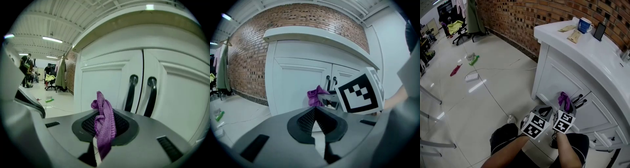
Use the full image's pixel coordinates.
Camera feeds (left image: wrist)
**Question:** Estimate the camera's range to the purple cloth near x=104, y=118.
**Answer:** about 7.1 centimeters

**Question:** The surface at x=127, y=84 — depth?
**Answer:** about 10.6 centimeters

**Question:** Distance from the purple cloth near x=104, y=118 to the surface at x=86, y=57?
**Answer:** about 24.4 centimeters

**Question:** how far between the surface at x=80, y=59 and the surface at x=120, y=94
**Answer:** about 27.3 centimeters

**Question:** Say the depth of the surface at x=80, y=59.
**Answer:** about 24.0 centimeters

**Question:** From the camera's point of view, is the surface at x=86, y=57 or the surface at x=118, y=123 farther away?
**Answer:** the surface at x=86, y=57

